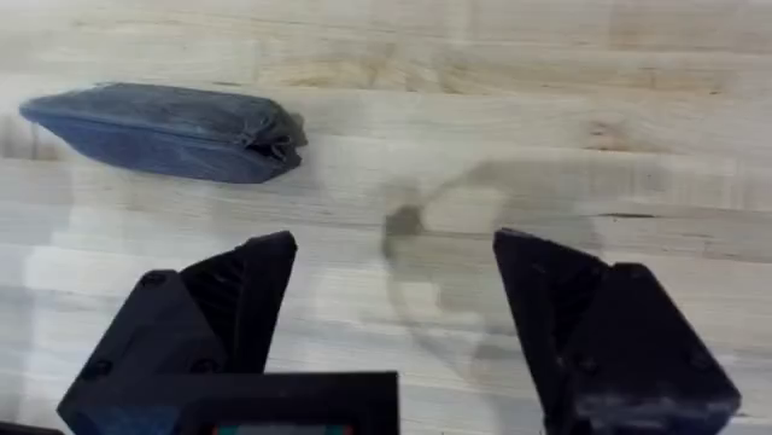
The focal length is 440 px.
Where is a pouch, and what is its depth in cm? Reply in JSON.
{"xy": [191, 133], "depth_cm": 35.7}
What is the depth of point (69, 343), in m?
0.470
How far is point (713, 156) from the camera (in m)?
0.391
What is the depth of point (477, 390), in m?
0.419
